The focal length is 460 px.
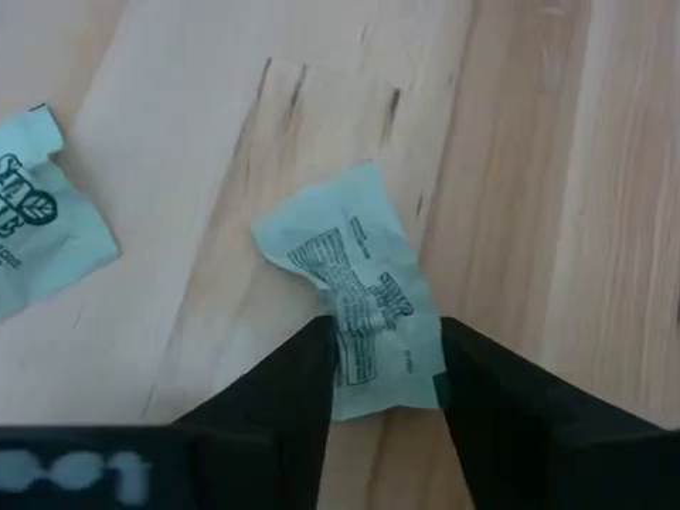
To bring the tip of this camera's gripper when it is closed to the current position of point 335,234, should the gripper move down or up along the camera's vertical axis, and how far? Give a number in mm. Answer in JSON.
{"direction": "up", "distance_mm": 24}

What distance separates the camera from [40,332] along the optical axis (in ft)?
0.328

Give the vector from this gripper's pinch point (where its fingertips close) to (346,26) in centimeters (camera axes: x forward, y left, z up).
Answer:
(0.4, 1.0, 7.6)

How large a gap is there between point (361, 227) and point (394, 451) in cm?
4.7

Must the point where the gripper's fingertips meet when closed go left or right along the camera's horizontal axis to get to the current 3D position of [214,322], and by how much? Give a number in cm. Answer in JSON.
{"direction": "left", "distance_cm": 3.8}

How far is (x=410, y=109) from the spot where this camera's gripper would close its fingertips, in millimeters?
55

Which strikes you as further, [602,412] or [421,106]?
[421,106]

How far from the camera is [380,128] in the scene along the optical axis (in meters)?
0.109

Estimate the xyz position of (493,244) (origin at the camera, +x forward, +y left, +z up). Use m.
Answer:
(0.104, -0.035, 0.002)

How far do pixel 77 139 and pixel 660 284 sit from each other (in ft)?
0.454

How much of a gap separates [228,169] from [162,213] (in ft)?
0.059

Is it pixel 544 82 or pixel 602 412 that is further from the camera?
pixel 544 82

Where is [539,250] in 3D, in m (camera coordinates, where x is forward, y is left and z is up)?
(0.104, -0.045, 0.001)

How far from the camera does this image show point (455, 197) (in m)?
0.106

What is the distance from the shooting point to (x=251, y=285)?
9.8 centimetres

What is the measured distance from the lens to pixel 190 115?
0.354 ft

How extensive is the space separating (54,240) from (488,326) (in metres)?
0.097

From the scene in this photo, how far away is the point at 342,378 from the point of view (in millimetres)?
91

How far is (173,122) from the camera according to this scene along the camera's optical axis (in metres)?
0.107

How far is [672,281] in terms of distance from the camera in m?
0.104

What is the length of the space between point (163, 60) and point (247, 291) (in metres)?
0.060

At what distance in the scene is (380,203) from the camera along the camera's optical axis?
98 mm

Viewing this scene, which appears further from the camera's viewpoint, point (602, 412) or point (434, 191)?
point (434, 191)

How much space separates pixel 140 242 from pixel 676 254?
4.86 inches

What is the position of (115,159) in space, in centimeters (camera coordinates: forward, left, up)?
(10.6, 5.2, 2.2)
